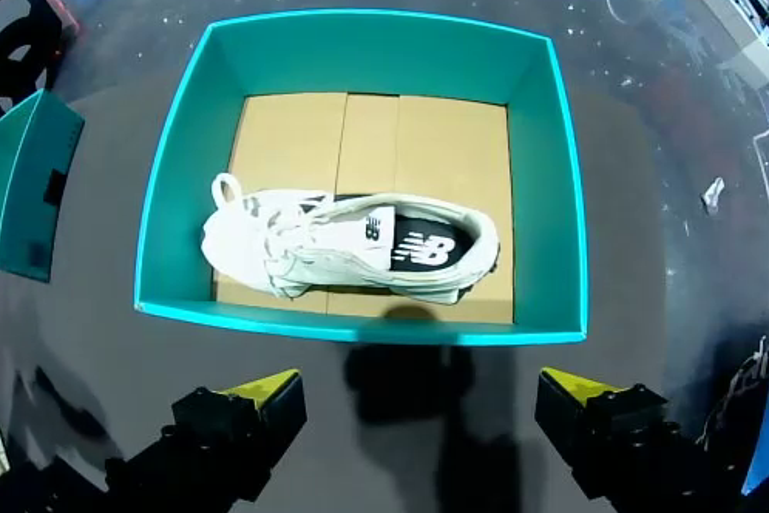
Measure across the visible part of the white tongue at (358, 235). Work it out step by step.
Physical size ≈ 6.1 cm
Opposite edges: (319, 232), (393, 238)
Size in pixels = √((393 − 319)² + (238 − 232)²) = 74 px
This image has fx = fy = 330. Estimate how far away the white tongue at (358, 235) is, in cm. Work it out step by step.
Depth = focal length × physical size ÷ size in pixels = 330 × 6.1 ÷ 74 = 27.2 cm
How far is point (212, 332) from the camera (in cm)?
32.2
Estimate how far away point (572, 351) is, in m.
0.371
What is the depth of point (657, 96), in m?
0.465
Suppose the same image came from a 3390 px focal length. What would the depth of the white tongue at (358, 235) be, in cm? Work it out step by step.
Depth = focal length × physical size ÷ size in pixels = 3390 × 6.1 ÷ 74 = 279.4 cm
